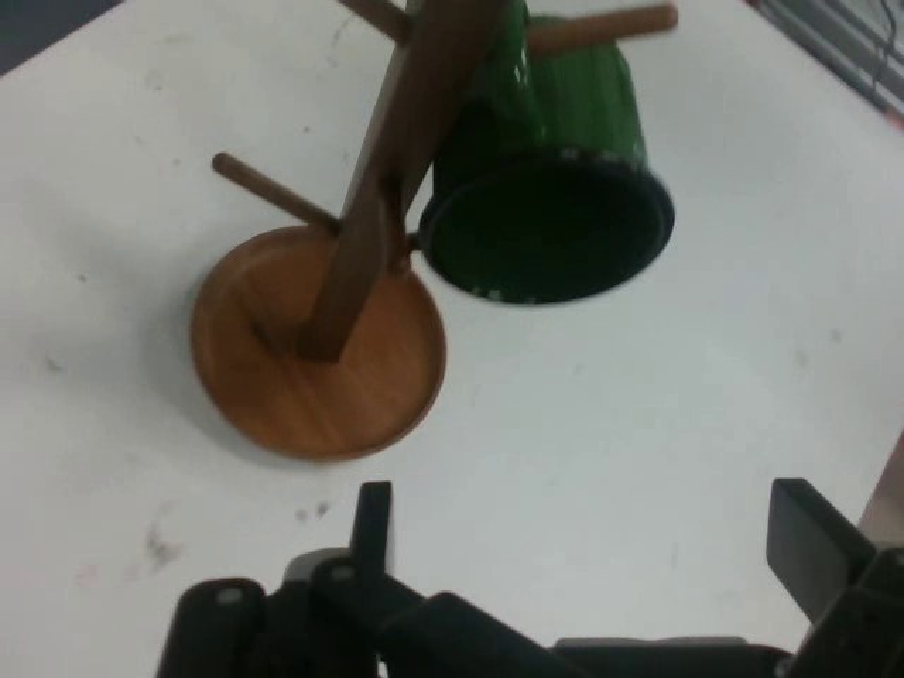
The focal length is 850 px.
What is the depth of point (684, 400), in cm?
57.8
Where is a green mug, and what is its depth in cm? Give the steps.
Position in the image: (547, 211)
Edge pixels: (502, 301), (621, 55)
Span in the image = sqrt((621 - 502)^2 + (301 - 55)^2) = 273 px
Real span ≈ 10.3 cm
Distance from the camera = focal length * real span / span in the image = 850 * 10.3 / 273 = 32.1 cm
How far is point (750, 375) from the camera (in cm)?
60.1
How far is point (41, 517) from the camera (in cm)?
44.0
